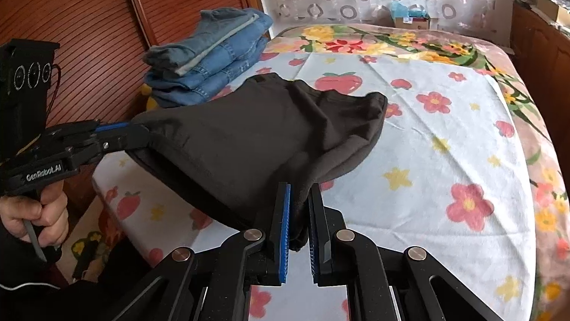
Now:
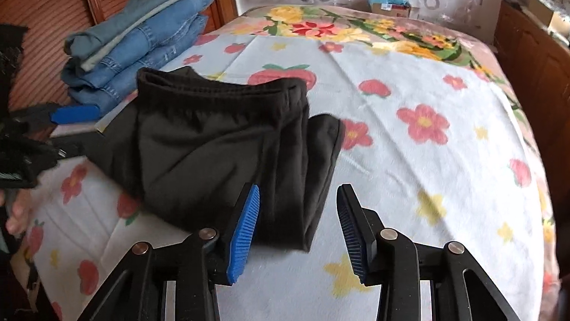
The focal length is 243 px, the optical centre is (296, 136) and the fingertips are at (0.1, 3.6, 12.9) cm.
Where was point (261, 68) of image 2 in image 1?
[322, 75]
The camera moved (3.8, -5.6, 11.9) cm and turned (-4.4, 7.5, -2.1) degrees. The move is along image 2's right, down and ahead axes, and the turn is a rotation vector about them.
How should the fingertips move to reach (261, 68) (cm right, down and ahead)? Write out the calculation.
Match in image 1: (322, 75)
Lens distortion: too large to triangulate
Depth: about 31.1 cm
Right of the camera: about -4.6 cm
Down from the camera: about -9.0 cm
From the fingertips = (right, down, depth) - fingertips = (-4.6, -9.0, 31.1) - (0.1, 3.6, 12.9) = (-4.7, -12.6, 18.2) cm
Would the fingertips close on that exact spot? no
